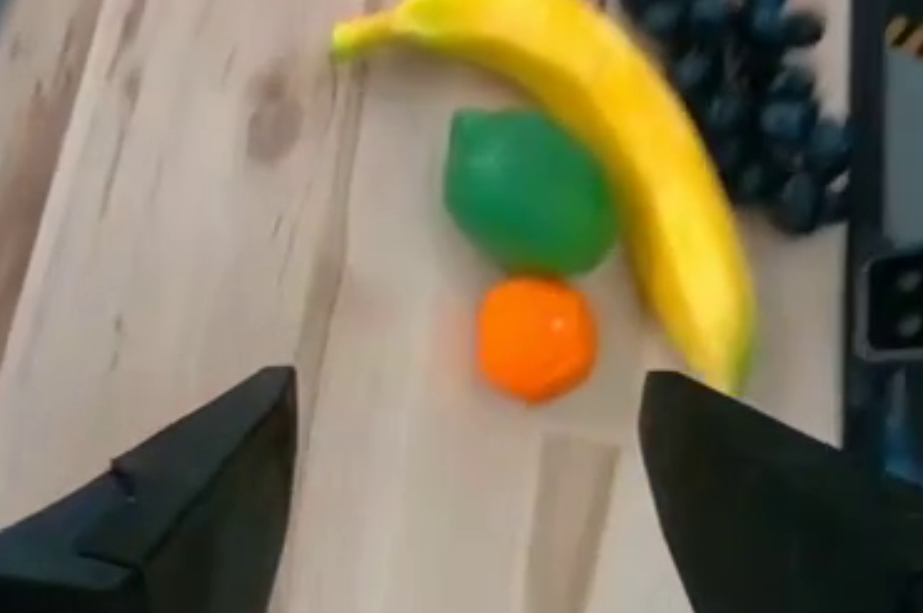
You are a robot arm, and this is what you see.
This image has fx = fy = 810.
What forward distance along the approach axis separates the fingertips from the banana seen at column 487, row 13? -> The forward distance from the fingertips along the tool axis to the banana is 20.4 cm.
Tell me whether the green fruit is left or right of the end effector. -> The lateral correction needed for the green fruit is to the right.
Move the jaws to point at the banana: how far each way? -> To face the banana head-on, the hand should translate 1.6 cm to the right and 4.3 cm up.
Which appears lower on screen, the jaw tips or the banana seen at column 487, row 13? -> In the shot, the jaw tips appear lower than the banana seen at column 487, row 13.
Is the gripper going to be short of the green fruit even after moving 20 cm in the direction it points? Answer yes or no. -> no
